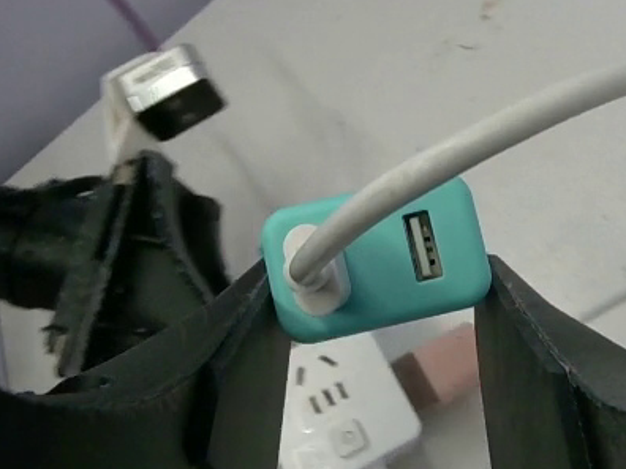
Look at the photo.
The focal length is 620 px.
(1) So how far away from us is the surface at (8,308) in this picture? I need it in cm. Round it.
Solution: 57 cm
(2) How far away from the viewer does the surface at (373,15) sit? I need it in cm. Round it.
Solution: 51 cm
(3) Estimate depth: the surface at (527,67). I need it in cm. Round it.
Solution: 40 cm
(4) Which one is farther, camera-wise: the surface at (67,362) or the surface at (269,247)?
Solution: the surface at (67,362)
